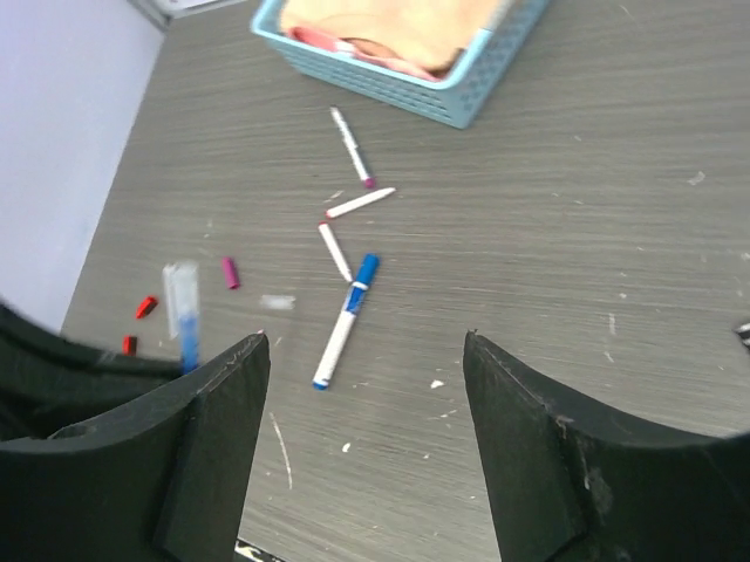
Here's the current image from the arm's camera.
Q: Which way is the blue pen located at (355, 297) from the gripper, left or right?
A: Left.
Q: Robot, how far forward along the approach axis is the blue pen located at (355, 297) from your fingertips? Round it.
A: About 20 cm.
